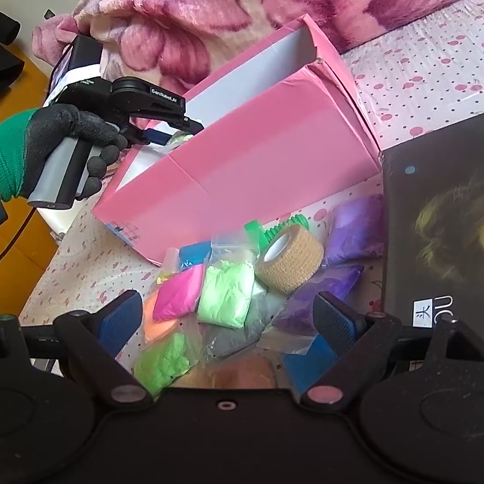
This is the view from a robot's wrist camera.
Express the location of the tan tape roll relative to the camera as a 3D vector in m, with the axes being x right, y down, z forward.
(0.042, 0.023, 0.208)
